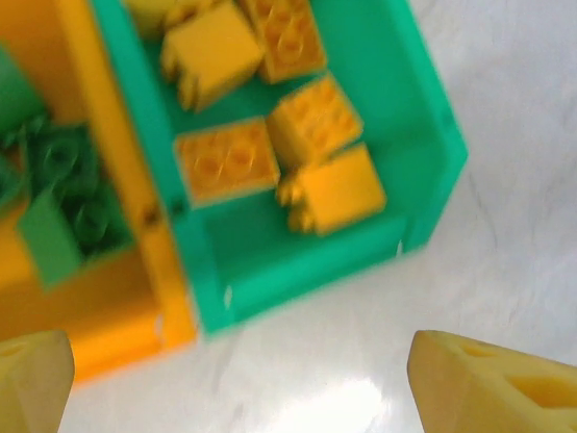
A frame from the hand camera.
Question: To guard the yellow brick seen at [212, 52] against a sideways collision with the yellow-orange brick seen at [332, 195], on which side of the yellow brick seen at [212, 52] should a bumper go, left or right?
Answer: right

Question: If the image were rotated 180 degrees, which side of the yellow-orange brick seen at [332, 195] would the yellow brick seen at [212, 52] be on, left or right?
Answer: right

